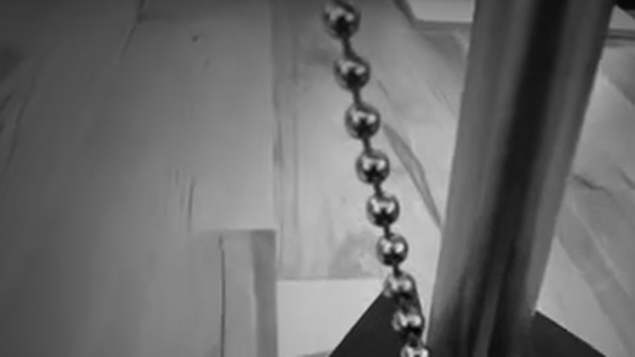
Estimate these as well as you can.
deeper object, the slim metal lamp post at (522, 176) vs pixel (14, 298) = pixel (14, 298)
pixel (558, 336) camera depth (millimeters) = 77
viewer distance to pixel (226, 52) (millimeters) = 390
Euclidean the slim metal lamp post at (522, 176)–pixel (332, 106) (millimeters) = 287
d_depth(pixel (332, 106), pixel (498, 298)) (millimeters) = 278
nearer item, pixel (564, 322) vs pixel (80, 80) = pixel (564, 322)
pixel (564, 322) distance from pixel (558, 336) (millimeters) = 157
